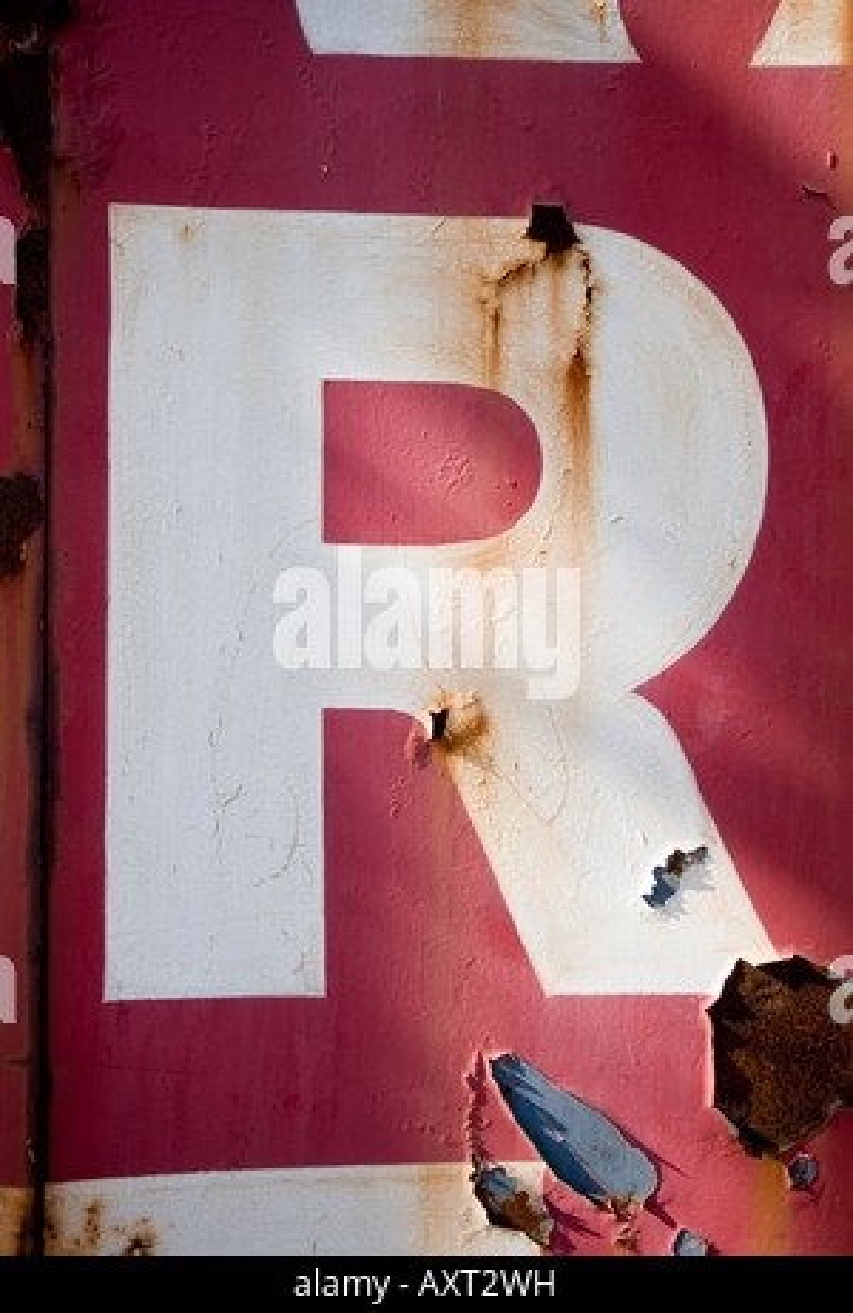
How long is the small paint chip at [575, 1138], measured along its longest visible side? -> 7.8cm
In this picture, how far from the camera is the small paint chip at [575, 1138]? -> 67.5cm
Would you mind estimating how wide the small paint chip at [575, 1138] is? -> 2.7cm
